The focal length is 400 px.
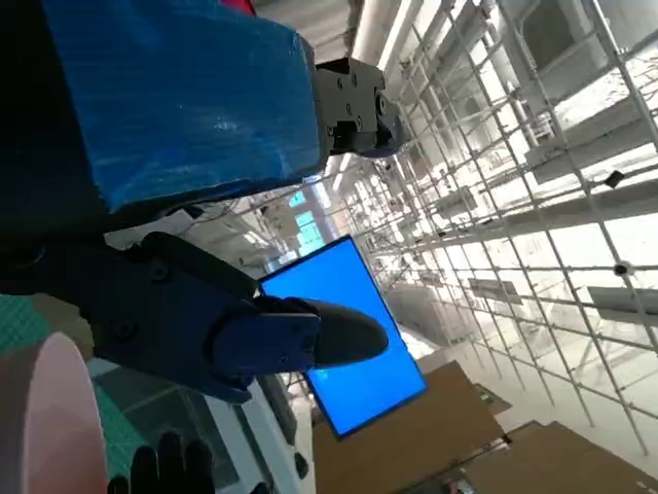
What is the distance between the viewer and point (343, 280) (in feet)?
4.411

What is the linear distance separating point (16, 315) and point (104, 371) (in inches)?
44.91

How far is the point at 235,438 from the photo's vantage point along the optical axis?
106.8cm

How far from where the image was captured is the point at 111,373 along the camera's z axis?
4.585 feet

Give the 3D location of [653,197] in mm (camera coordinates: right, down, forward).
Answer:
(1914, -309, 2345)

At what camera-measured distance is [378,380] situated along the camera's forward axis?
1296mm

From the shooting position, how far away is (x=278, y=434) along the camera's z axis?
1.125 meters

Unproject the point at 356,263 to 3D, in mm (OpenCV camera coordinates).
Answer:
(95, 47, 1342)

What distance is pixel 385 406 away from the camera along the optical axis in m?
1.291

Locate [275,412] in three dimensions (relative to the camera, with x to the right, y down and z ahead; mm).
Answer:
(-156, 483, 1195)

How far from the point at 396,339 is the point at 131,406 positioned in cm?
95.8

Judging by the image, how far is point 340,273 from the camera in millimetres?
1346

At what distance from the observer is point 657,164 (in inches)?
89.05

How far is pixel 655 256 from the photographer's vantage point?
98.98 inches
